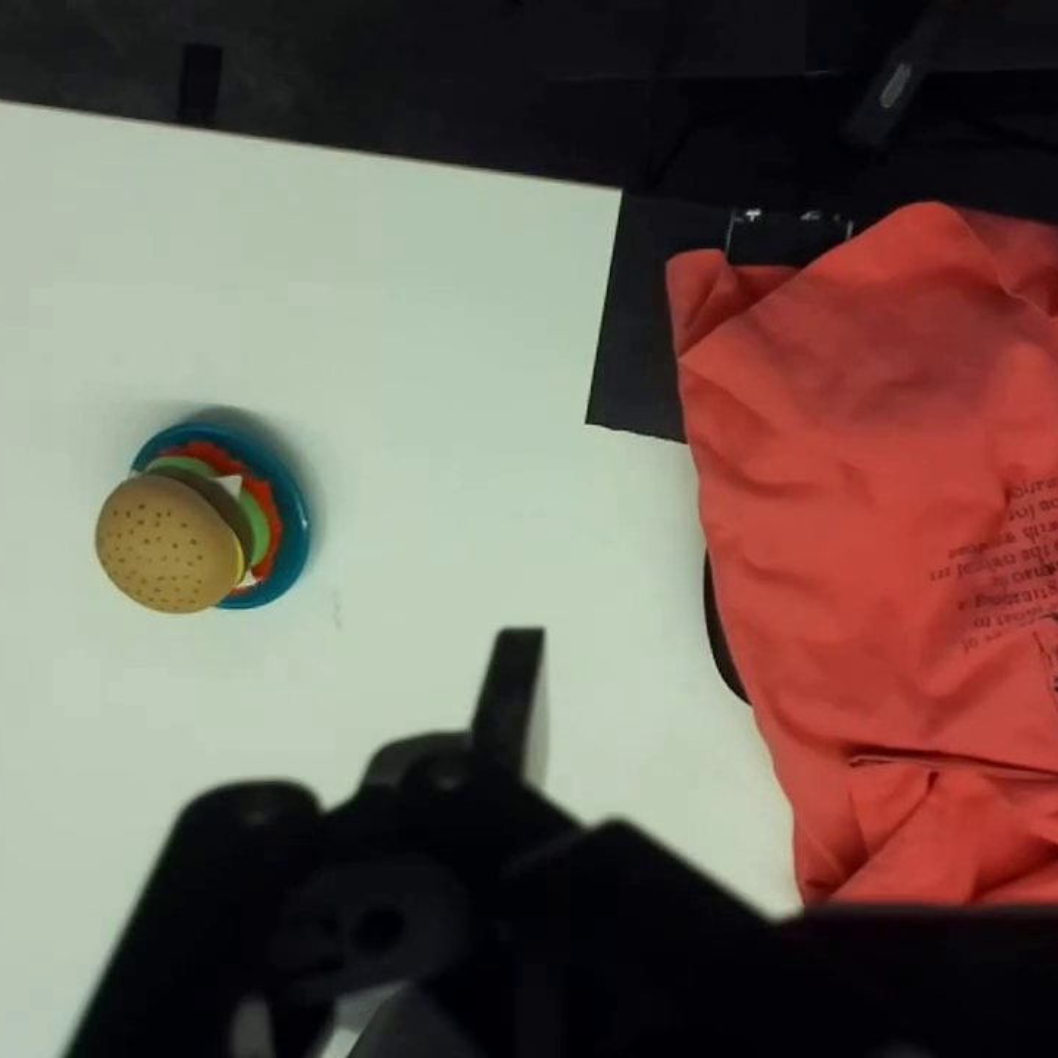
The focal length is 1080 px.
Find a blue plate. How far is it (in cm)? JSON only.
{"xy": [196, 431], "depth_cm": 53.1}
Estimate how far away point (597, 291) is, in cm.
49.4
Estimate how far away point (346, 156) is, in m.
0.497
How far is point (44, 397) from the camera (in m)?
0.553
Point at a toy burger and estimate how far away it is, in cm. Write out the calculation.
Location: (202, 531)
Edges: (99, 517), (307, 517)
Size in pixels = 307 − 99 = 208 px
Physical size ≈ 9.3 cm
Depth = focal length × physical size ÷ size in pixels = 1080 × 9.3 ÷ 208 = 48.3 cm
